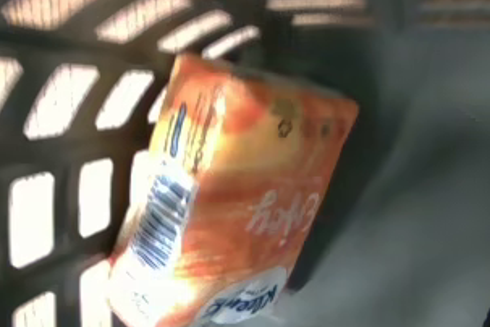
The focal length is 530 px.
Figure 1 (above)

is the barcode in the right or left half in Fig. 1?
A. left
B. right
A.
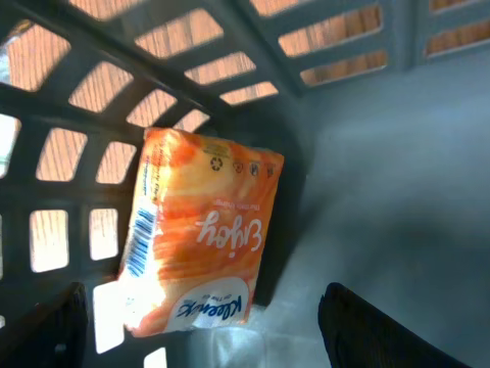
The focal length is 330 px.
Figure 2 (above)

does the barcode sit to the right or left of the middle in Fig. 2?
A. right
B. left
B.
